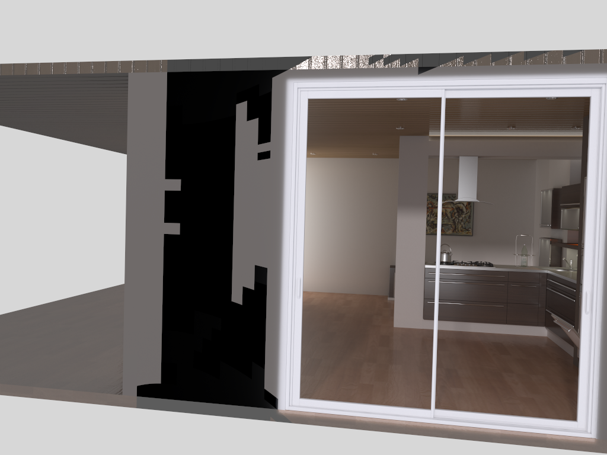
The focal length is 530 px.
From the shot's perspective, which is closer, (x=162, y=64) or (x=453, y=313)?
(x=162, y=64)

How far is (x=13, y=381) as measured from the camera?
15.4 ft

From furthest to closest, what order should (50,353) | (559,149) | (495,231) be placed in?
(495,231), (559,149), (50,353)

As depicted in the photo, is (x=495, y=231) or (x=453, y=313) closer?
(x=453, y=313)

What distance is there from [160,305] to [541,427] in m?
3.11

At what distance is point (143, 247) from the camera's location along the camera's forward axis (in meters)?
4.37

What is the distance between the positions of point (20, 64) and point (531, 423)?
508cm

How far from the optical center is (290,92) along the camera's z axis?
163 inches

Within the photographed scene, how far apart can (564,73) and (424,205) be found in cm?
365

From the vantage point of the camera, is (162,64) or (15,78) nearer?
(162,64)

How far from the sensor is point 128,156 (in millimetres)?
4378

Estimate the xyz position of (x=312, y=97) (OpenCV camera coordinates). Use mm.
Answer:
(68, -1023, 4133)

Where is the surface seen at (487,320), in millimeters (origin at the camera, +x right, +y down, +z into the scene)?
(2504, 1270, 7153)

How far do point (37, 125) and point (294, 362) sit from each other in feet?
17.7

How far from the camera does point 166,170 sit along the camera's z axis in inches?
170

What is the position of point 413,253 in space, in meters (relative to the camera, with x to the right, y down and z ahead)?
(1.54, 0.37, 7.38)

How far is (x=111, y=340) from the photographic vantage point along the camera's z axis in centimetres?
626

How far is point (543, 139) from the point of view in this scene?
7.08m

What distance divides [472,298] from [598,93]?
3.90 metres

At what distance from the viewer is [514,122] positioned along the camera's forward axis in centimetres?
611

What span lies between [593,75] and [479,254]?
21.7 ft

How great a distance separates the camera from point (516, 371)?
545 cm

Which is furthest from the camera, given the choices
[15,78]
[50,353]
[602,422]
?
[50,353]
